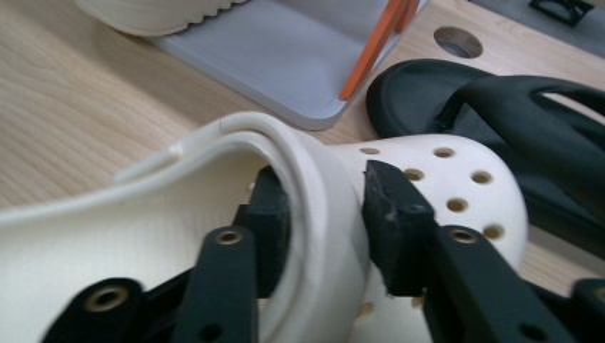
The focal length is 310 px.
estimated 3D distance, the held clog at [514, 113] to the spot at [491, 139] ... 3.6 cm
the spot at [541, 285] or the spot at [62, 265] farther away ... the spot at [541, 285]
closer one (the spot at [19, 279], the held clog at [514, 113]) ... the spot at [19, 279]
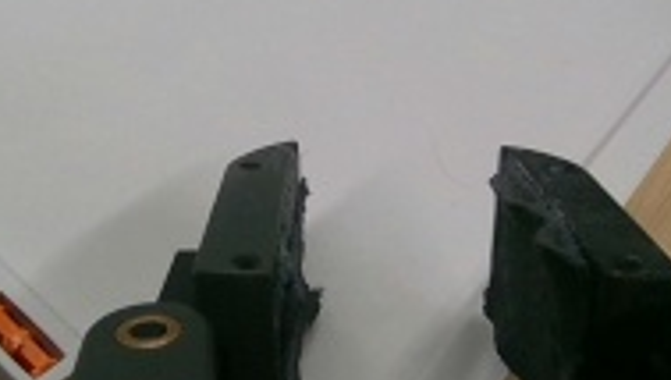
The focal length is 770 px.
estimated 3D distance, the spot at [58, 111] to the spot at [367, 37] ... 6.2 cm
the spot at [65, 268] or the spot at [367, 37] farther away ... the spot at [367, 37]
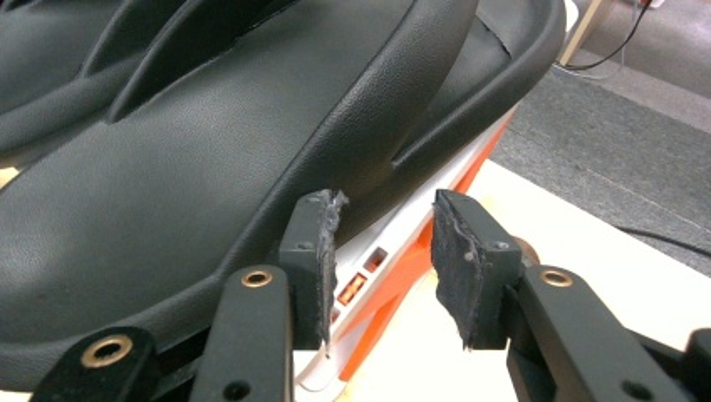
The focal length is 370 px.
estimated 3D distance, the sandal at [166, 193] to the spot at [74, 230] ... 3.5 cm
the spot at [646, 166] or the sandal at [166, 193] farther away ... the spot at [646, 166]
